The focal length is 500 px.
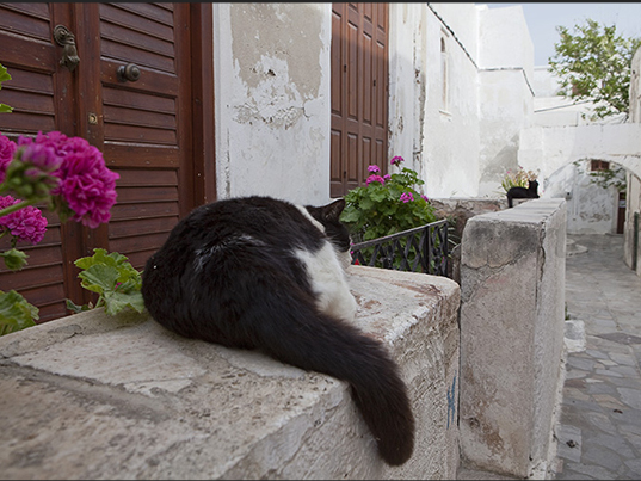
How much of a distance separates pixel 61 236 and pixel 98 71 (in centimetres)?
98

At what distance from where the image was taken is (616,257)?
14.5 meters

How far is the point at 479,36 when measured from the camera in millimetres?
15297

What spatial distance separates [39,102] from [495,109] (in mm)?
15652

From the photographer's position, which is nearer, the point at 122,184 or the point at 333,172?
the point at 122,184

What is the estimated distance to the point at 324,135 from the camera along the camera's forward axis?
5.10 m

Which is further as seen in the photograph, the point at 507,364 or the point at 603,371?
the point at 603,371

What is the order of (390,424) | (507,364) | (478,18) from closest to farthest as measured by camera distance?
(390,424) < (507,364) < (478,18)

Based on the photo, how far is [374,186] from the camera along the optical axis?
4.56m

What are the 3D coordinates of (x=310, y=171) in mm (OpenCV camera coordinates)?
(-93, -682, 4937)

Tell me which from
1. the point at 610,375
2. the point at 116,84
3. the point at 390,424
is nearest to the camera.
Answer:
the point at 390,424

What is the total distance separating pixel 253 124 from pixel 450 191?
7.88 metres

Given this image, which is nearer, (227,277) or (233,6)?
(227,277)

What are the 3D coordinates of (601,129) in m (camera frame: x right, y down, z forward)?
(7.43, -2.94, 13.11)

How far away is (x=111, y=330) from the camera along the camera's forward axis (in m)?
1.51

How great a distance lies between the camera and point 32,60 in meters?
2.62

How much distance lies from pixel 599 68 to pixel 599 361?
13.9 m

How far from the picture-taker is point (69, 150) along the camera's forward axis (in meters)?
0.84

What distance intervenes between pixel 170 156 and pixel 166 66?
0.61 m

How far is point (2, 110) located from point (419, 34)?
7.56 meters

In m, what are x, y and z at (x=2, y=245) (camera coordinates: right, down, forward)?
(-1.57, 0.02, 2.51)

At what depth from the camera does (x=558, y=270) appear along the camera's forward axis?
337cm

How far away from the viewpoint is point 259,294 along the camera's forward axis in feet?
3.76
